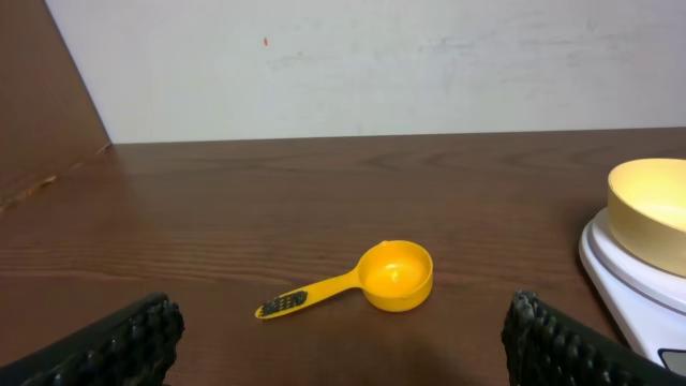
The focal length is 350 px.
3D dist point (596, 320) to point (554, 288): 3.7 centimeters
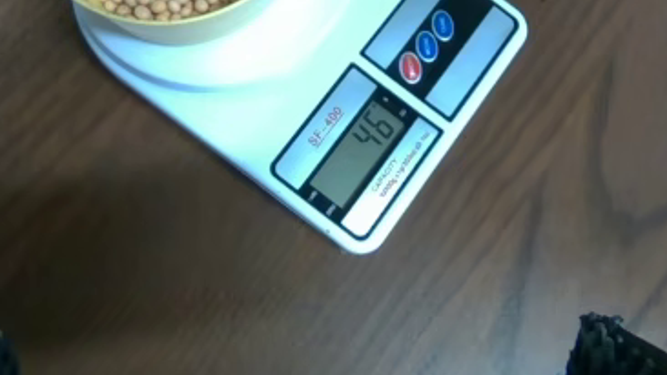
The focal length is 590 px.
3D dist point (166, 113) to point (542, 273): 19.4 centimeters
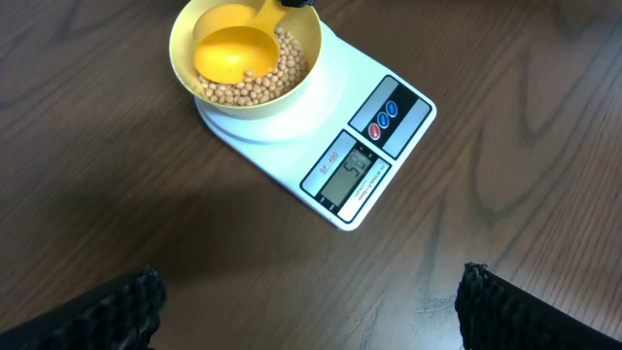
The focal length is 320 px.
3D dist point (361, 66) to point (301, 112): 8.1 centimeters
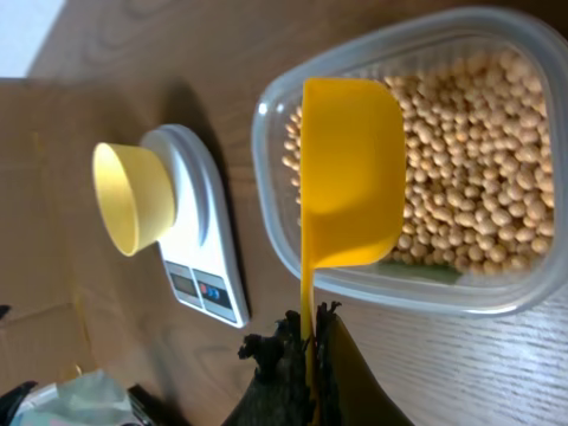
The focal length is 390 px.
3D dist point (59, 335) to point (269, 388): 121.3 centimeters
